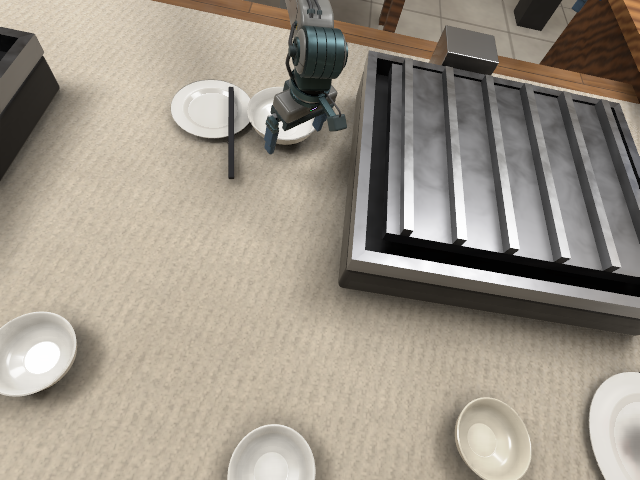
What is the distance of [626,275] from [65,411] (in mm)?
915

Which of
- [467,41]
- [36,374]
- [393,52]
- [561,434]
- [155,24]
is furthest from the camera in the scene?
[393,52]

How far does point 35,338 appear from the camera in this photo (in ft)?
1.988

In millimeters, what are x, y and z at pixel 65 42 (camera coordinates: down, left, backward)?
(-465, 599, -926)

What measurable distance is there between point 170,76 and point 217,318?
60.2 centimetres

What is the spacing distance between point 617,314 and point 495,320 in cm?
19.6

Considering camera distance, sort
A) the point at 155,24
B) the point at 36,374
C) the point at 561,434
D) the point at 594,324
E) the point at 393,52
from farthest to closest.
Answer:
the point at 393,52 → the point at 155,24 → the point at 594,324 → the point at 561,434 → the point at 36,374

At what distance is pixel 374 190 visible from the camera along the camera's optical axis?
737mm

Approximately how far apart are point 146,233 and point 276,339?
0.311 metres

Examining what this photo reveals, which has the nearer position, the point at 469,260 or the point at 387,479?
the point at 387,479

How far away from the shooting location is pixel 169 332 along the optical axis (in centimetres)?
65.0

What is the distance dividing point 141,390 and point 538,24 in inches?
127.06

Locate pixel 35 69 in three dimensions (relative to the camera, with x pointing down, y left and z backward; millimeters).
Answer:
(-331, 552, -763)

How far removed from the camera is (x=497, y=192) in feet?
2.293

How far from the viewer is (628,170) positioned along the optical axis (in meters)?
0.757

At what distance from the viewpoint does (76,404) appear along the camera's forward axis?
582mm

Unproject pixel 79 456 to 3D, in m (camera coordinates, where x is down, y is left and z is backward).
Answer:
(0.304, 0.338, -0.553)

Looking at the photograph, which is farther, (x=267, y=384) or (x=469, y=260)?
(x=469, y=260)

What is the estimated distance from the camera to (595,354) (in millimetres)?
747

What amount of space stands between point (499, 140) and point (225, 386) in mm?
656

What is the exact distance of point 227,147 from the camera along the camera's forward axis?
0.850 metres

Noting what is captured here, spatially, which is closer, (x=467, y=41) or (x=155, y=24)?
(x=467, y=41)

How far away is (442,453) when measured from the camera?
2.049 ft
